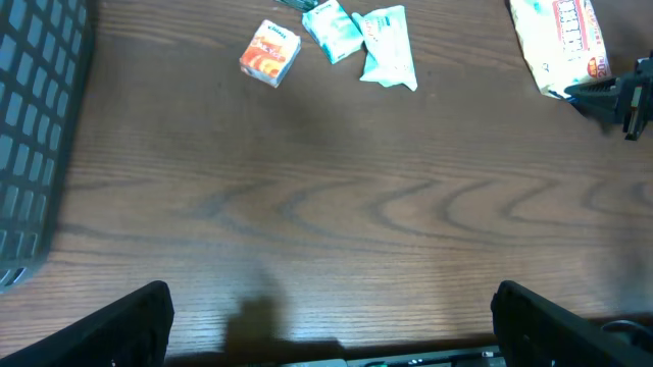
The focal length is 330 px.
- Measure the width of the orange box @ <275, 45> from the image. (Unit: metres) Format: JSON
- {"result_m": 0.056}
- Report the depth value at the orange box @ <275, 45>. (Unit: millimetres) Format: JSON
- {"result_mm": 421}
